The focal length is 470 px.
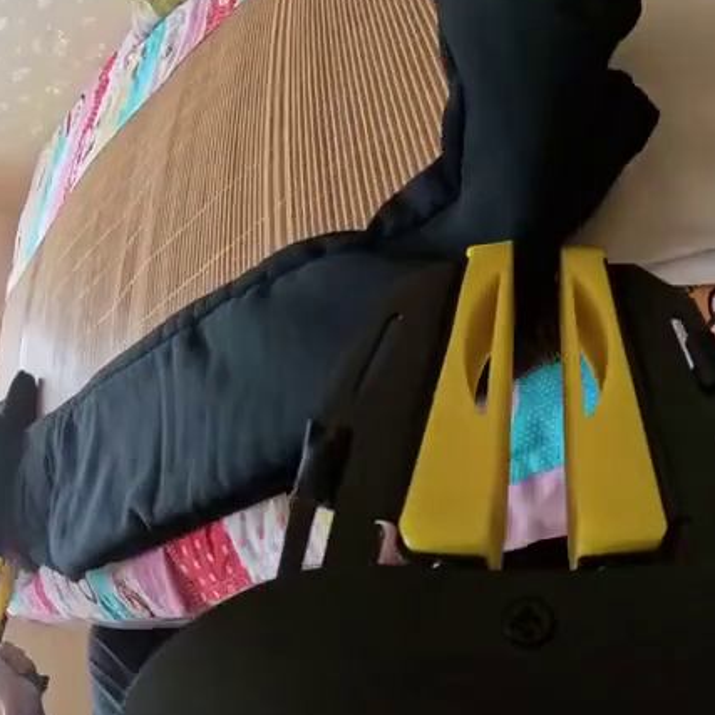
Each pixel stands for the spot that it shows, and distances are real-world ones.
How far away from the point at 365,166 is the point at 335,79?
6.44 inches

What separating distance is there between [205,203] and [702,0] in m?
0.597

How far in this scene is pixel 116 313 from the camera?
74.2cm

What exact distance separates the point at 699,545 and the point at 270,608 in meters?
0.058

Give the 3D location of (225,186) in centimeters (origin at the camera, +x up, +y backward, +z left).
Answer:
(20.4, -57.8, 17.8)

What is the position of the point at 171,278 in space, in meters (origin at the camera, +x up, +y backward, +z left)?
(0.092, -0.617, 0.250)

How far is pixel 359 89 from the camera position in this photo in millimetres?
439

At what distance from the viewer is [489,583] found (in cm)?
5.3

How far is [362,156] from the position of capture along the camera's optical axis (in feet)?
1.326

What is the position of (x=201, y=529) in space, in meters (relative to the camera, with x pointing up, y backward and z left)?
(-0.160, -0.434, 0.151)

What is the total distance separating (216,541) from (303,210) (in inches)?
12.36

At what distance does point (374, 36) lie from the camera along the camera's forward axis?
0.451 meters

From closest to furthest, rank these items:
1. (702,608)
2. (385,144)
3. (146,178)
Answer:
(702,608), (385,144), (146,178)

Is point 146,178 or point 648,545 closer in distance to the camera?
point 648,545

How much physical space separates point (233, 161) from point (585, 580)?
628 millimetres

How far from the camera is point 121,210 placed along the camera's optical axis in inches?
33.99

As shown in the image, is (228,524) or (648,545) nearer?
(648,545)

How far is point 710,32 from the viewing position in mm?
132

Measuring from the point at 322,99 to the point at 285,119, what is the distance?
6.1 cm

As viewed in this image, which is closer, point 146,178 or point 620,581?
point 620,581

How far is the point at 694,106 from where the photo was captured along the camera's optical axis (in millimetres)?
141

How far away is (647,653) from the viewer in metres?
0.041

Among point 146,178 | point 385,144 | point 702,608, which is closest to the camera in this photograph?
point 702,608
